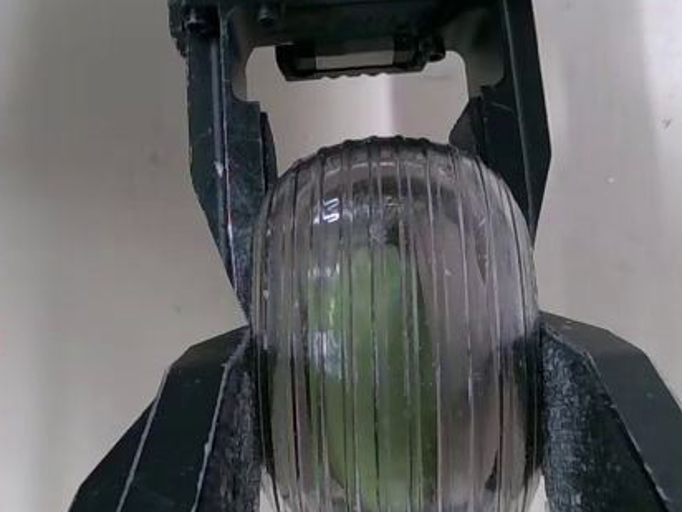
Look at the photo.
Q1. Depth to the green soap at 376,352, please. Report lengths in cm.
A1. 8.3 cm

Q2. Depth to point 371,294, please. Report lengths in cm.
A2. 8.4 cm

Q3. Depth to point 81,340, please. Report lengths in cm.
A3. 19.1 cm

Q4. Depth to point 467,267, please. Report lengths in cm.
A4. 8.7 cm

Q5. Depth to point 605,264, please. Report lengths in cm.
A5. 18.8 cm

